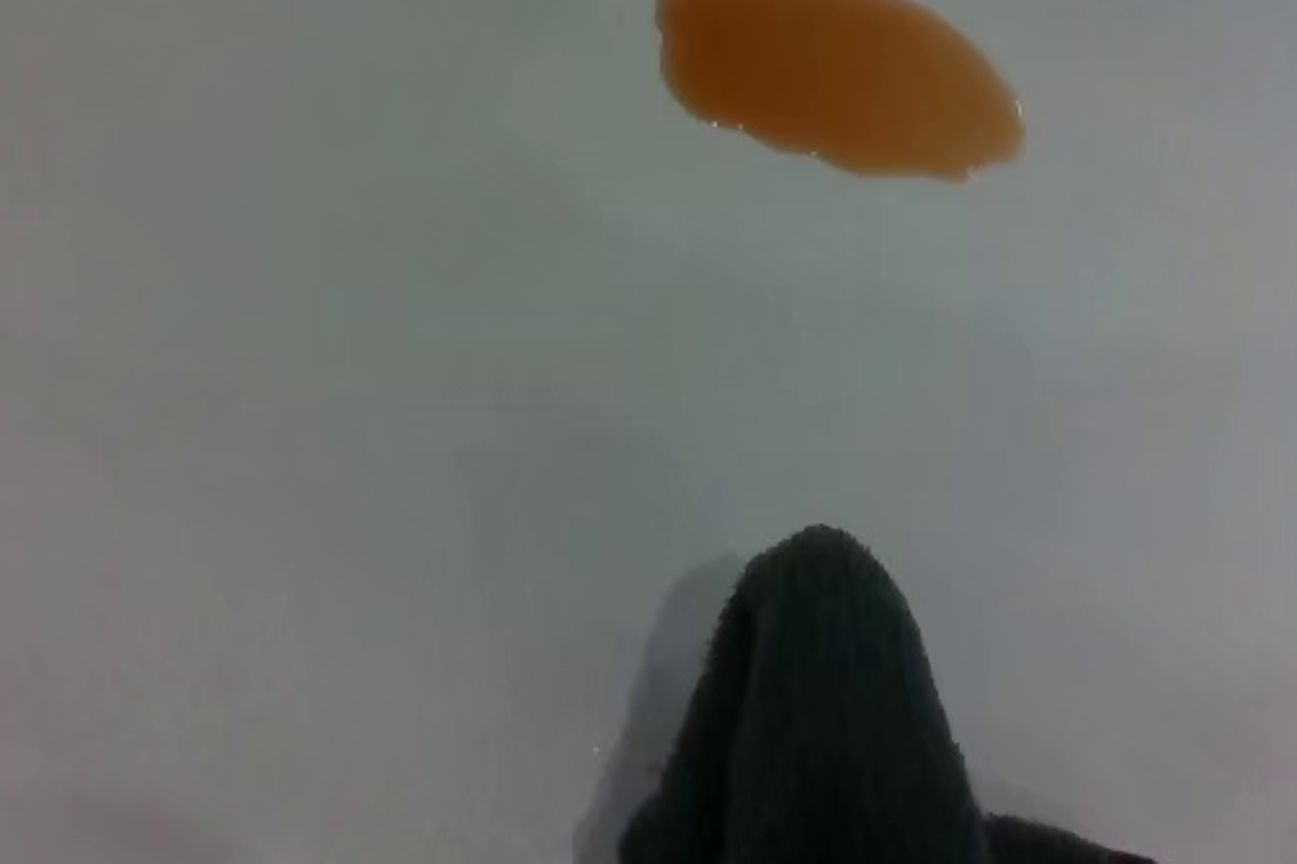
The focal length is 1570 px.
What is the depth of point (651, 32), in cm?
26.5
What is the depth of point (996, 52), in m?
0.285
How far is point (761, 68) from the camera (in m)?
0.268
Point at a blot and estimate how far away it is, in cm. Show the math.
Position in the image: (839, 73)
Endpoints: (658, 29), (1023, 120)
Size in the image = √((1023 - 658)² + (120 - 29)²) = 376 px
True size ≈ 6.8 cm
Distance = focal length · true size / size in the image = 1570 · 6.8 / 376 = 28.4 cm
